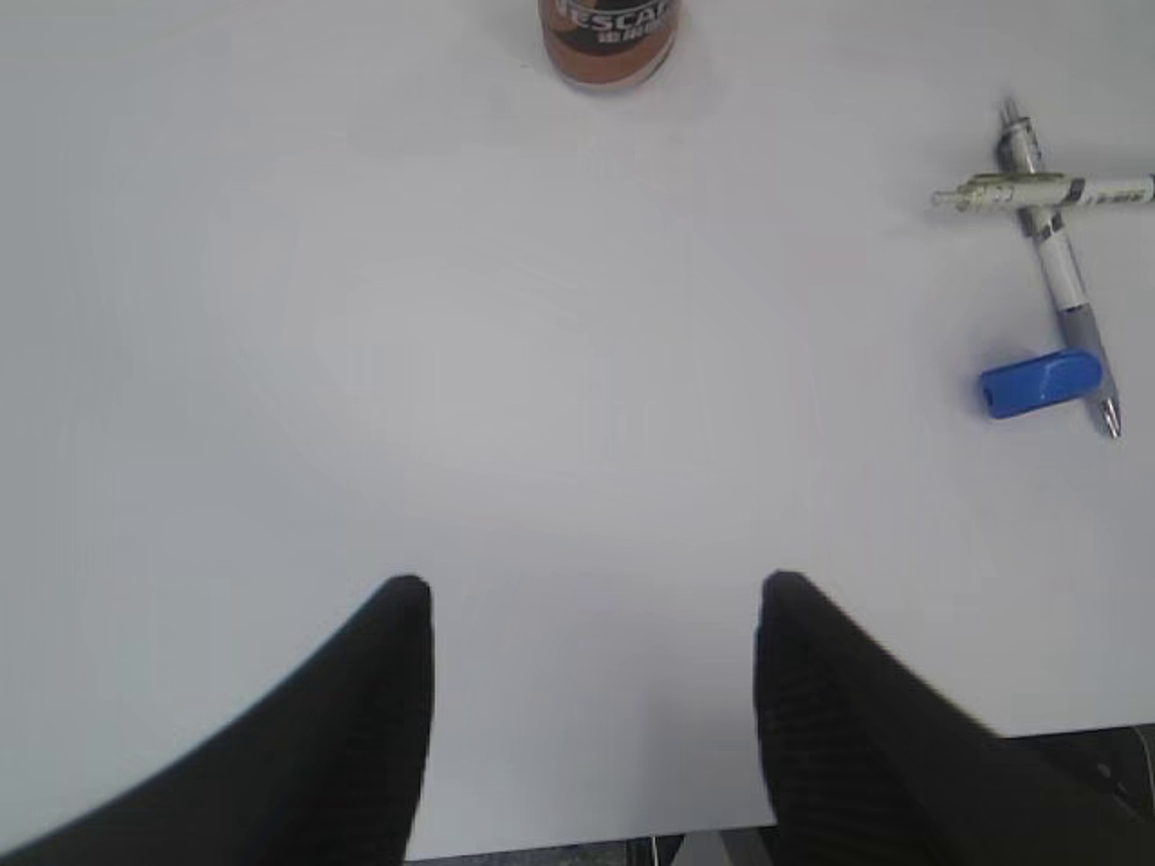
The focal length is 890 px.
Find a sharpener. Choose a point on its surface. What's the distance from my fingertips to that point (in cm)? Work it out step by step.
Where the fingertips would meet: pixel (594, 637), depth ~ 12.0 cm
Sharpener: pixel (1040, 383), depth ~ 33.7 cm
Forward = object depth - fingertip depth = 33.7 - 12.0 = 21.7 cm
Right of the fingertips ~ 17.2 cm
Down from the fingertips ~ -3.9 cm
Distance = sqrt(forward**2 + right**2 + down**2) = sqrt(21.7**2 + 17.2**2 + (-3.9)**2) = 28.0 cm
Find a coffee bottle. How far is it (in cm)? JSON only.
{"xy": [612, 31], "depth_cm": 33.7}
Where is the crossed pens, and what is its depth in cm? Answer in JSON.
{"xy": [1047, 188], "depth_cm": 36.2}
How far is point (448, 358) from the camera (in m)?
0.378
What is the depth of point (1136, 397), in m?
0.372
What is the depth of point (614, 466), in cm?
37.1
